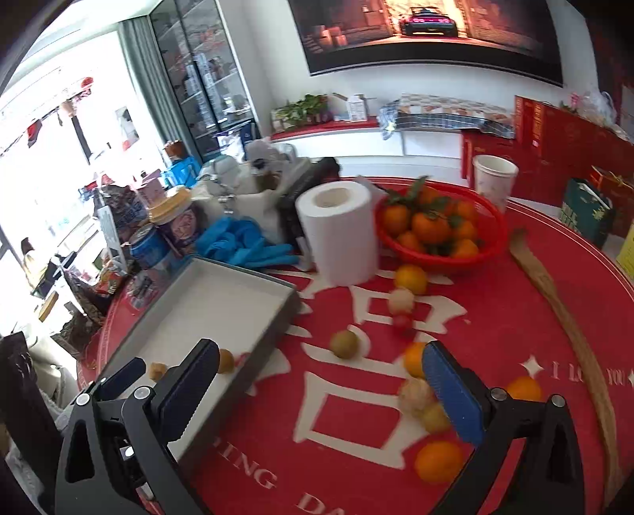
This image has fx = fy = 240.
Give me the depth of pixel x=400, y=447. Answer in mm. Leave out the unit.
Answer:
150
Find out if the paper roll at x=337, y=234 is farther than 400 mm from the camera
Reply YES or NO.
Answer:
NO.
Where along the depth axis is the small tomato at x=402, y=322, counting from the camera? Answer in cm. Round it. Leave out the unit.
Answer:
21
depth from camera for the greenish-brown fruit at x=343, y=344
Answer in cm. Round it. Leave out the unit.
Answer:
21
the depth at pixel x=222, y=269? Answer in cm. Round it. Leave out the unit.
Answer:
32
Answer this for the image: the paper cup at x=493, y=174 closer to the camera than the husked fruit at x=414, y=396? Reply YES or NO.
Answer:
NO.
